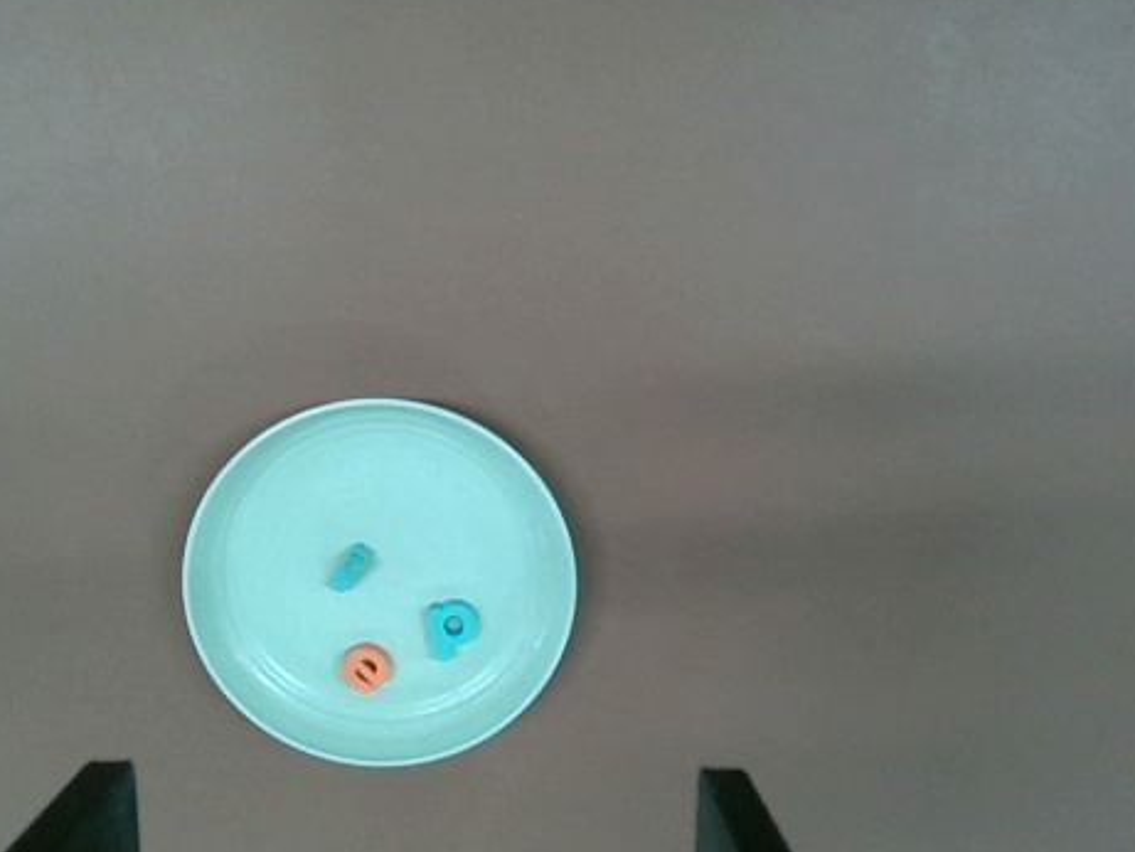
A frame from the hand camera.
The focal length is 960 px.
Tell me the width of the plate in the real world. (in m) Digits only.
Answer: 0.20
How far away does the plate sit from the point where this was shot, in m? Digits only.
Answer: 0.49
